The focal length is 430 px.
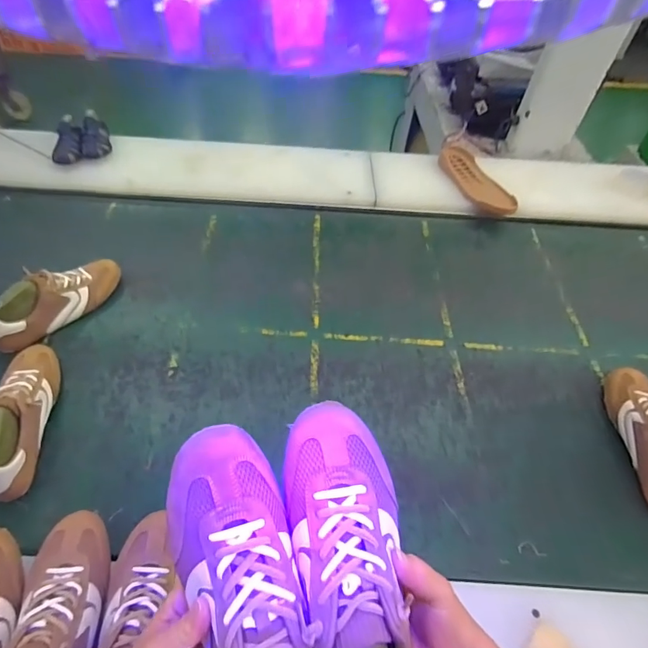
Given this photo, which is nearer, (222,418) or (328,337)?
(222,418)

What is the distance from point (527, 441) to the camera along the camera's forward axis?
74.5 centimetres

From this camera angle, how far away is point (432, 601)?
0.329 meters

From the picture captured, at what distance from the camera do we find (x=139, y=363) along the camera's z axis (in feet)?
2.556

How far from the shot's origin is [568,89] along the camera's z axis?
122.4 centimetres

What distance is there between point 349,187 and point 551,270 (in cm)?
53.2

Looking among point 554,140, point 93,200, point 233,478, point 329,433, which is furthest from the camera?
point 554,140

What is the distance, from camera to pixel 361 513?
1.084ft

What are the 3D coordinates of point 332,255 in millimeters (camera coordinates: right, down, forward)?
(15, -158, 1030)

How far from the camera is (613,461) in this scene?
74.5cm

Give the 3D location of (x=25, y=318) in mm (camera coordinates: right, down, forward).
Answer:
(-550, -9, 760)

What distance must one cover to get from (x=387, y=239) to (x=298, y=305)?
29.6 centimetres

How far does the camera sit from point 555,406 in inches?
31.39

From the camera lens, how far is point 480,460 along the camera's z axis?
0.714m

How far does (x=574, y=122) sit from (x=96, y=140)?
1.308m

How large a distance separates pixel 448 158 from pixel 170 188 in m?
0.757

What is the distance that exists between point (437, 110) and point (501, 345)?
3.667 ft

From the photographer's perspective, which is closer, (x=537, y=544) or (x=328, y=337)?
(x=537, y=544)

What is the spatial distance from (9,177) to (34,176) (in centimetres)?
6.3

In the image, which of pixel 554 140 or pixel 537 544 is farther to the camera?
pixel 554 140

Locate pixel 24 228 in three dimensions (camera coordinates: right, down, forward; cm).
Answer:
(-72.1, -22.6, 100.3)

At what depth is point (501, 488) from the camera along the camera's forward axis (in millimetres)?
680

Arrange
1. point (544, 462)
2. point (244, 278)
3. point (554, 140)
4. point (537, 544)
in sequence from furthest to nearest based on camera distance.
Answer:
point (554, 140) → point (244, 278) → point (544, 462) → point (537, 544)
